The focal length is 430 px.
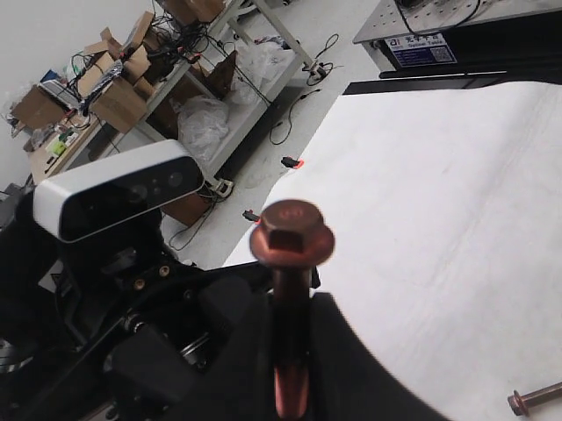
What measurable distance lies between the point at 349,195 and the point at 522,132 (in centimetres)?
24.2

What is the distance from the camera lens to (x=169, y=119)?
2869 mm

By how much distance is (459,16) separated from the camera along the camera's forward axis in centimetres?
63.1

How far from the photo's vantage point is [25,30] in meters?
3.172

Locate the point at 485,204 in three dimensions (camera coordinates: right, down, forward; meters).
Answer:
(0.222, 0.013, 0.488)

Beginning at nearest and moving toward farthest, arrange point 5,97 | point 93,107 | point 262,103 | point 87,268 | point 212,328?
point 212,328, point 87,268, point 93,107, point 262,103, point 5,97

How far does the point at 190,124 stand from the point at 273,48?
685 mm

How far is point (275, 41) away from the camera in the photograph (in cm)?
265.3

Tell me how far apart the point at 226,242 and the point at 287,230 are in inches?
85.77

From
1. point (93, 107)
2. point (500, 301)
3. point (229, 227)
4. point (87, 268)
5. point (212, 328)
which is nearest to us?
point (212, 328)

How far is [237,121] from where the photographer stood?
261.9 cm

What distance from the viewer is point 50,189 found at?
0.172 metres

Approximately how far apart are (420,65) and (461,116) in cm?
20.8

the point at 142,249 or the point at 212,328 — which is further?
the point at 142,249

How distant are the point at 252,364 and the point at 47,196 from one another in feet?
0.427

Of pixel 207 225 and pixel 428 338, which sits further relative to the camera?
pixel 207 225

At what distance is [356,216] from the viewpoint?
0.613m

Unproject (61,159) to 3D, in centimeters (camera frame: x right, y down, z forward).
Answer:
(-121.1, -18.1, 235.3)

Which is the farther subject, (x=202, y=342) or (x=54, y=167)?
(x=54, y=167)

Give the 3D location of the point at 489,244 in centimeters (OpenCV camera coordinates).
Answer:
(21.2, 5.4, 45.6)

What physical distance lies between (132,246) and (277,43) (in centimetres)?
260.4

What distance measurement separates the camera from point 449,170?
0.550m

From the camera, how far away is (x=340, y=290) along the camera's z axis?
555mm
